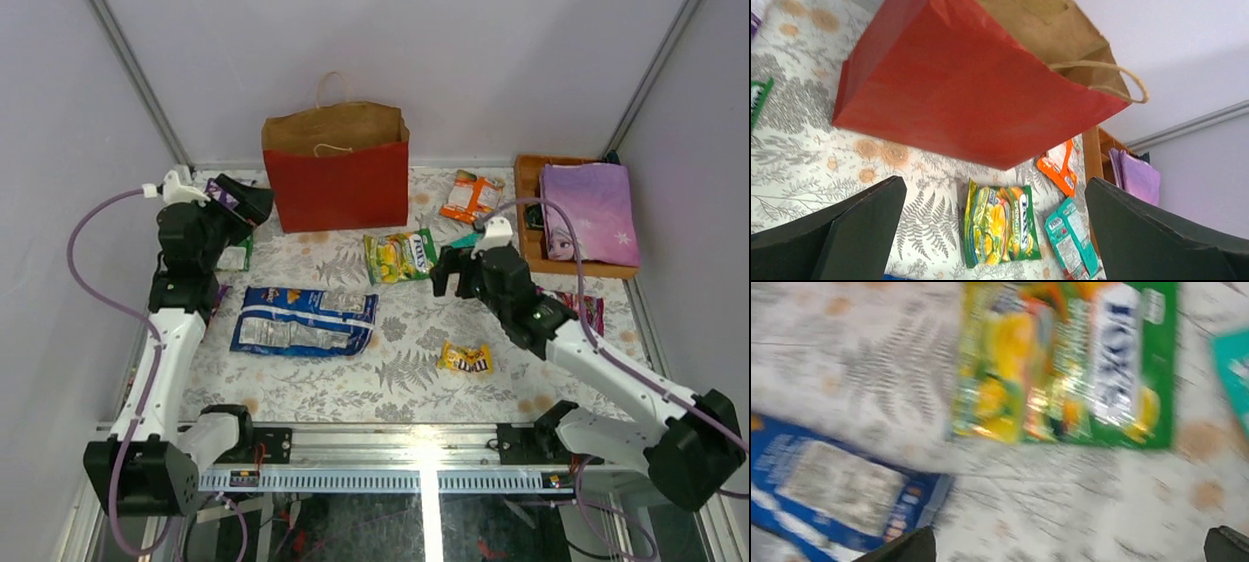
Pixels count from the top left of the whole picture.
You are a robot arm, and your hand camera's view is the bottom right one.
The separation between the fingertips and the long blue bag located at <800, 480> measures 30 cm.
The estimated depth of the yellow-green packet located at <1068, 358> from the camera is 34 cm.
